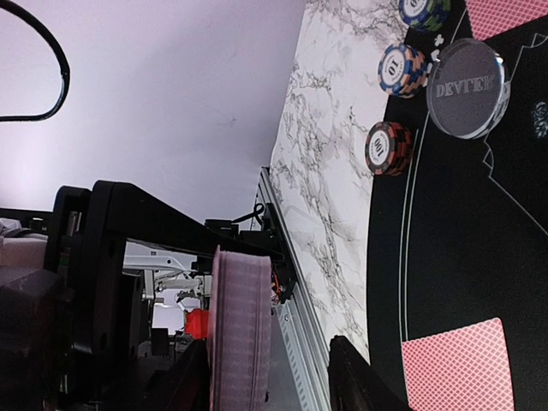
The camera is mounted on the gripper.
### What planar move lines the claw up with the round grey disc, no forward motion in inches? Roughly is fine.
The offset is 4 inches right and 4 inches up.

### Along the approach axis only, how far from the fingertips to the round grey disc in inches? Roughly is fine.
About 3 inches, forward only.

